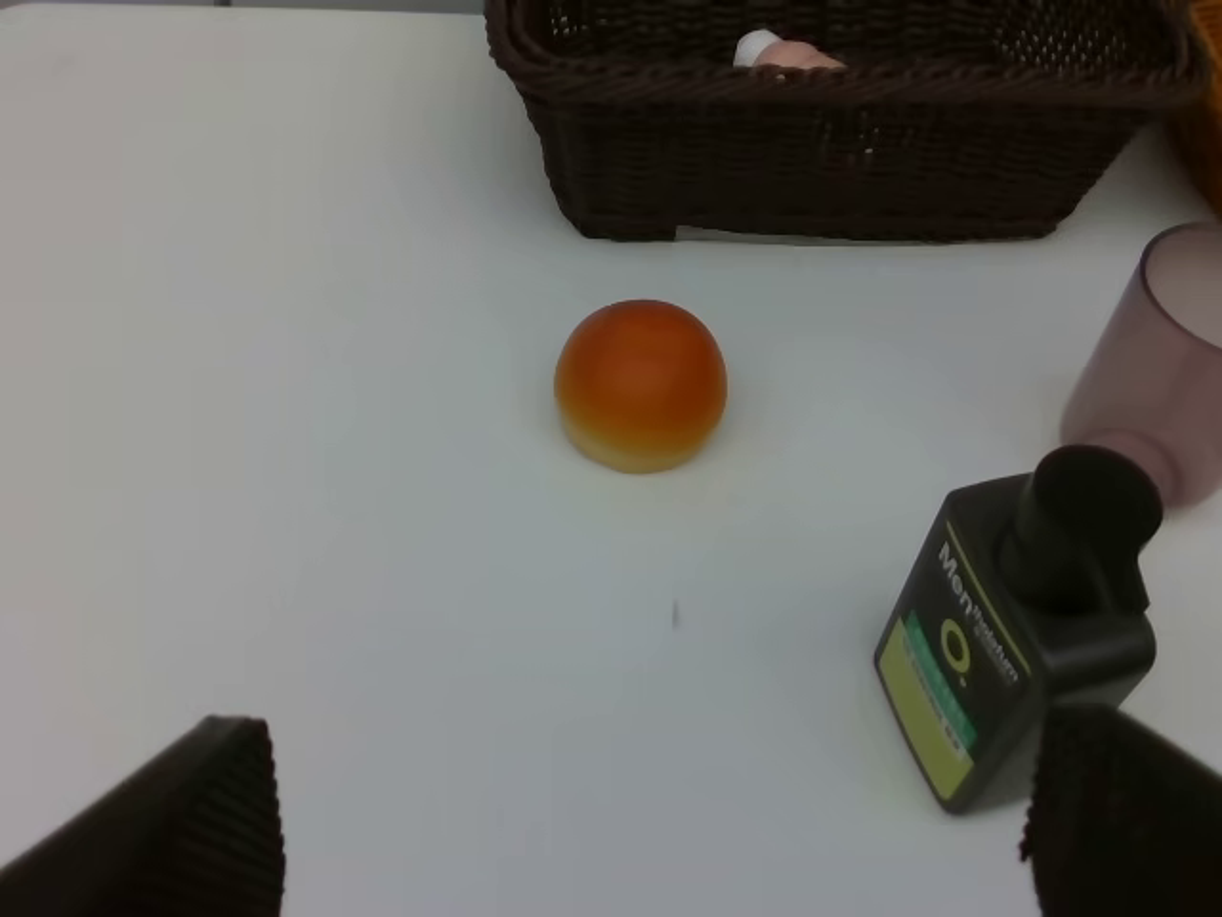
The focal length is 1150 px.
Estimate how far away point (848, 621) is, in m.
0.42
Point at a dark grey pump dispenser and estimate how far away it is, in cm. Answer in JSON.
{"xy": [1020, 656], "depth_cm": 30.8}
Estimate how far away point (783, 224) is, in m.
0.51
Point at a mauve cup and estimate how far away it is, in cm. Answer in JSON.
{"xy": [1154, 365], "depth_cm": 39.2}
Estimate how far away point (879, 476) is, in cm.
45.7
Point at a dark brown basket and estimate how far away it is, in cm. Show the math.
Pixel: (631, 161)
Edge pixels: (533, 122), (1144, 122)
Span in the image = 1144 − 533 = 611 px
Physical span ≈ 24.0 cm
Depth = focal length × physical span / span in the image = 1150 × 24.0 / 611 = 45.2 cm
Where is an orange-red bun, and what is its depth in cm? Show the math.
Pixel: (640, 383)
Edge pixels: (554, 386), (726, 386)
Span in the image = 726 − 554 = 172 px
Physical span ≈ 6.5 cm
Depth = focal length × physical span / span in the image = 1150 × 6.5 / 172 = 43.5 cm
